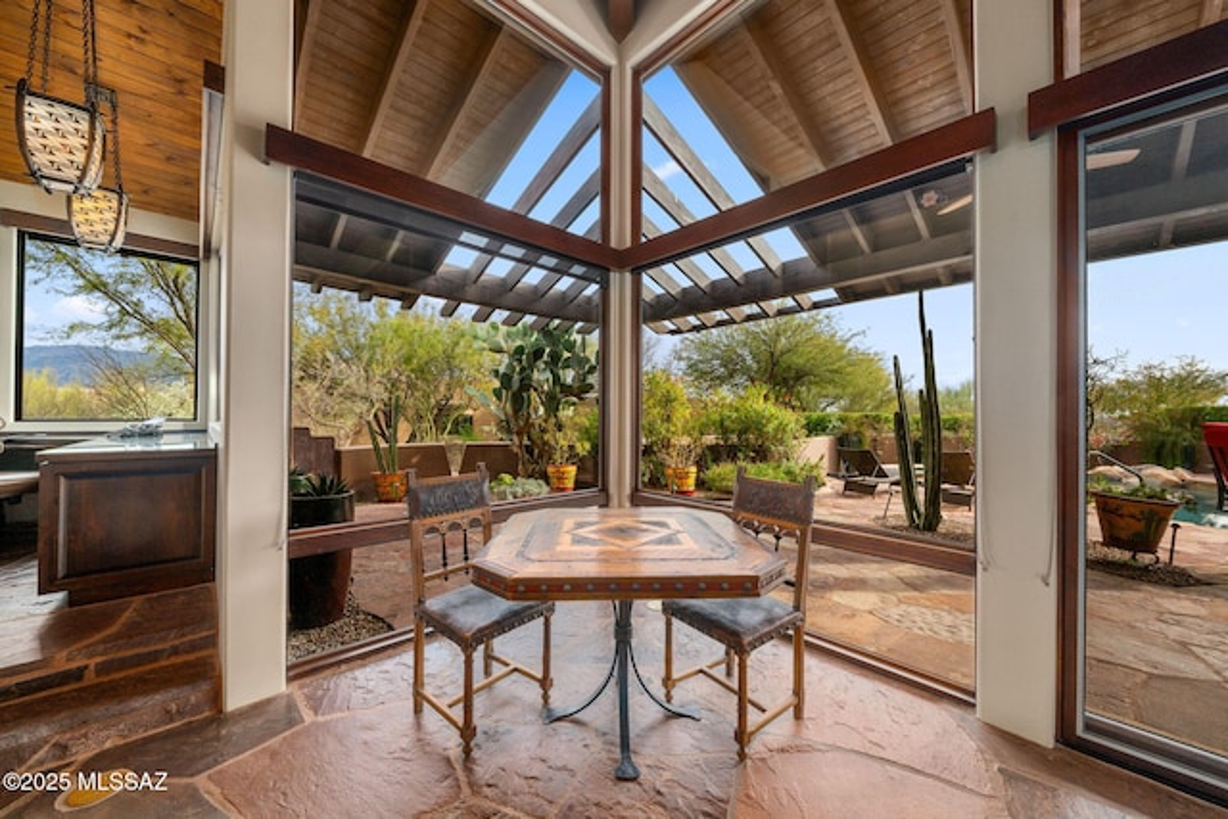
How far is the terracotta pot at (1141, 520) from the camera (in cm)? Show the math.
Endpoints: (1093, 504), (1179, 504)
True size ≈ 34.7 cm
Size in pixels = 1179 - 1093 = 86 px
Focal length ≈ 490 px
Distance = focal length * true size / size in pixels = 490 * 34.7 / 86 = 197.7 cm
